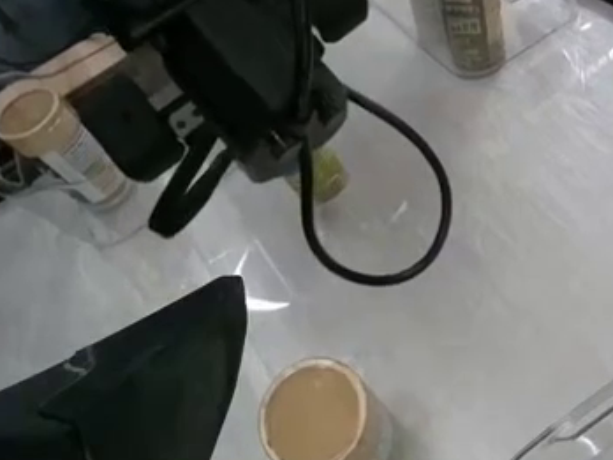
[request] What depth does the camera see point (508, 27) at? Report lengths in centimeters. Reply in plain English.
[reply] The estimated depth of point (508, 27) from the camera is 53.8 centimeters.
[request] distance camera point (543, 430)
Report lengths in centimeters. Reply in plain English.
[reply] In camera coordinates, point (543, 430) has a depth of 35.0 centimeters.
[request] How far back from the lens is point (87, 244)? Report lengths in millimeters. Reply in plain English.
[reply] Along the camera's viewing axis, point (87, 244) is 581 millimeters out.
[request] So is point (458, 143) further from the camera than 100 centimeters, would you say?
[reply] No.
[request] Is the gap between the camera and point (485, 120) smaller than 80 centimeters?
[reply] Yes.
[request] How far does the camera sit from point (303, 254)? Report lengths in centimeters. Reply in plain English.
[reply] The z-distance from the camera to point (303, 254) is 48.7 centimeters.
